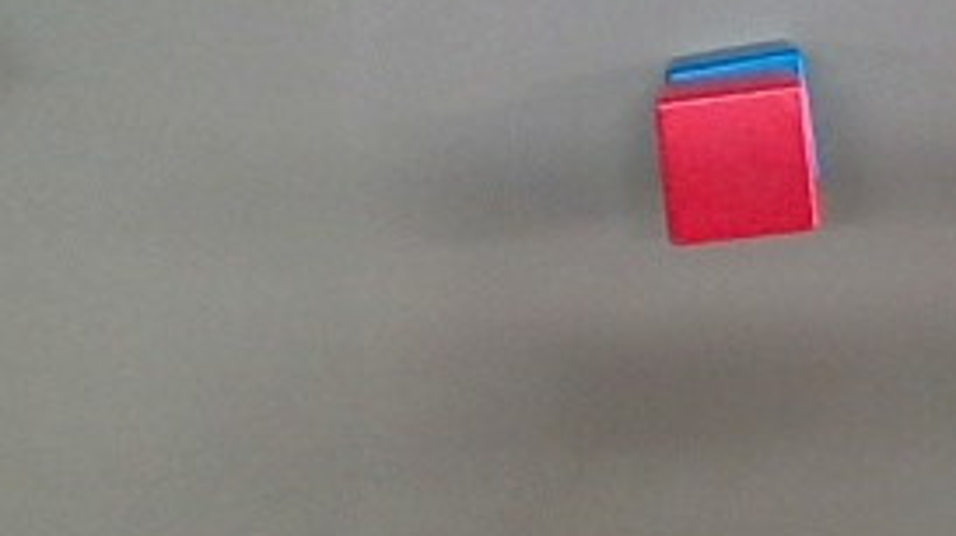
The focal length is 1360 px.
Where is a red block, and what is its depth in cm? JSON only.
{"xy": [737, 176], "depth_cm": 44.4}
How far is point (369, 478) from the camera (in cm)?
55.8
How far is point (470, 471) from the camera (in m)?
0.557
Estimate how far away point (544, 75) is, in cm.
53.4
